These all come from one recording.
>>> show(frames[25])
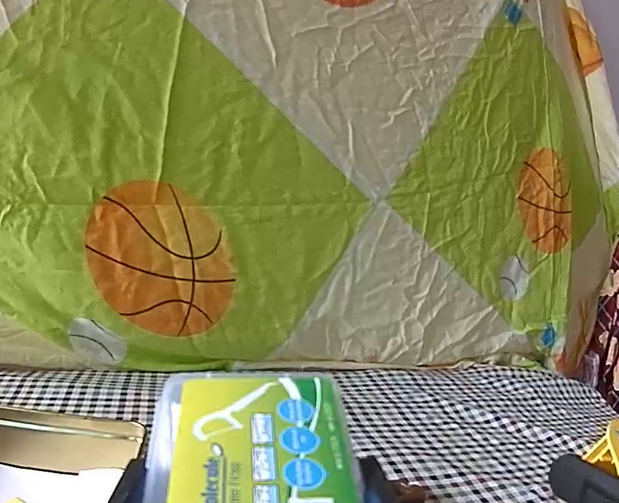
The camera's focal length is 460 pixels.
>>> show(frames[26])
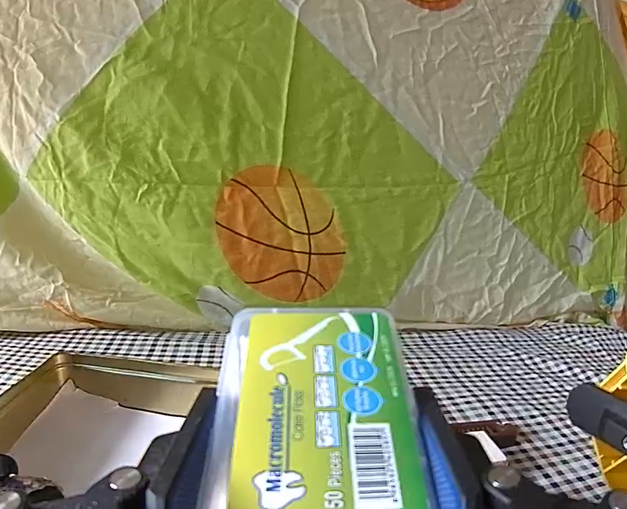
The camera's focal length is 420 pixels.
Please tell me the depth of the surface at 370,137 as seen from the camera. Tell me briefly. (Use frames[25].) About 514 mm.
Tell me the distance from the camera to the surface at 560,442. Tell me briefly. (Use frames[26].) 290 mm from the camera.
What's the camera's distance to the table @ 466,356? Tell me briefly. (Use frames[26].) Estimated at 478 mm.
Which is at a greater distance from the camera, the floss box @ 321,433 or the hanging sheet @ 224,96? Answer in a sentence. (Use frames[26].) The hanging sheet is further.
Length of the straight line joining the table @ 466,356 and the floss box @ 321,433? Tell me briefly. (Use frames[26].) Close to 434 mm.
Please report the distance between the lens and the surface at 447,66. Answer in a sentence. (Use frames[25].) I'd estimate 551 mm.
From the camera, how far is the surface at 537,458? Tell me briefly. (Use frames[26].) 271 mm, roughly.
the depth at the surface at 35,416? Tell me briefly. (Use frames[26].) Depth: 252 mm.
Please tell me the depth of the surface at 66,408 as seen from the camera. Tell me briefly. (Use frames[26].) 275 mm.
